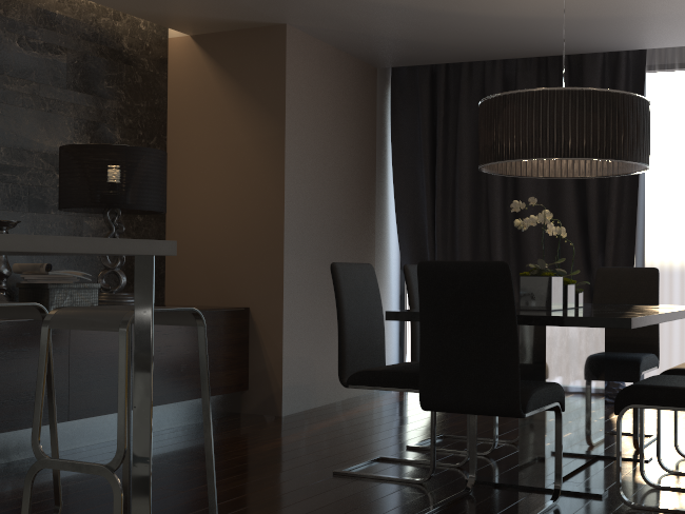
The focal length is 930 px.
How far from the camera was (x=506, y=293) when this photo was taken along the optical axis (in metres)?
3.25

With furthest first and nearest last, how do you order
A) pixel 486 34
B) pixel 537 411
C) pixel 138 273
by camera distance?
1. pixel 486 34
2. pixel 537 411
3. pixel 138 273

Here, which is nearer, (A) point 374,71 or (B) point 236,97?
(B) point 236,97

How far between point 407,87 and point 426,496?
431 cm

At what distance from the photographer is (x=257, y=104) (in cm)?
613

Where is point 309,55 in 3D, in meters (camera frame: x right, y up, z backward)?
(-0.21, 1.35, -6.28)

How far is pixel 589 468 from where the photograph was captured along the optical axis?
4.27 metres

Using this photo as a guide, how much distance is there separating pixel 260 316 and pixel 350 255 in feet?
3.31

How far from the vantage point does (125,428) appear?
2.82 meters

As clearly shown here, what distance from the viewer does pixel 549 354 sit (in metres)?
3.88

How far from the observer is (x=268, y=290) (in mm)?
6056

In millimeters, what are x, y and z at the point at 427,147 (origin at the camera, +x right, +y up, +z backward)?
(666, 854, -7243)

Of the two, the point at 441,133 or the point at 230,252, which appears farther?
the point at 441,133

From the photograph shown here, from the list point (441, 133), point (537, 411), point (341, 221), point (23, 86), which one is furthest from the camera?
point (441, 133)

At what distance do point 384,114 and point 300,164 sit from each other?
1.39m

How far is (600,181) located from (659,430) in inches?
115

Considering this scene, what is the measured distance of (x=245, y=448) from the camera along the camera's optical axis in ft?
16.2

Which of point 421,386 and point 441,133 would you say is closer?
point 421,386

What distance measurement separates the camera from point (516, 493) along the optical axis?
3.81m

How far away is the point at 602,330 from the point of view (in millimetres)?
4552

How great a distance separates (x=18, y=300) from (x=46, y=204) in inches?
25.3

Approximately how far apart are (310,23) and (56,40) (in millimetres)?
1500

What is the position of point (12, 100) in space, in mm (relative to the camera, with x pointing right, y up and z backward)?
(-1822, 874, -5495)
